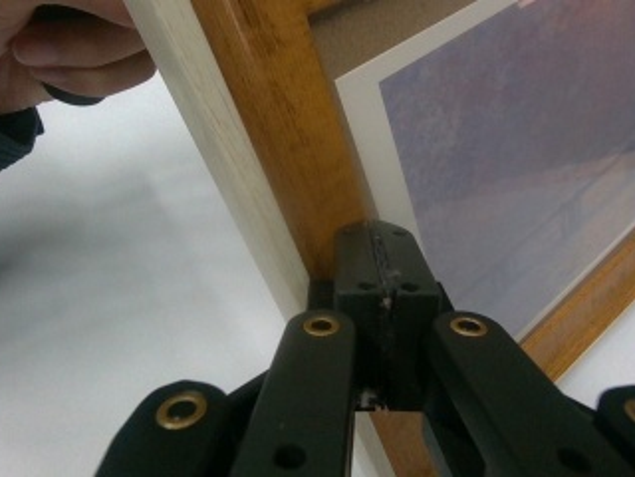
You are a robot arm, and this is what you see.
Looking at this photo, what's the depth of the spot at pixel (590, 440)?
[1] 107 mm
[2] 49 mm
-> 2
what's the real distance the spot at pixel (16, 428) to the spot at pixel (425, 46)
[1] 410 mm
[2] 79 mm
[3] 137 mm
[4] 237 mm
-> 4
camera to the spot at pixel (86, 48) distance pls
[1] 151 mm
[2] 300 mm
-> 1
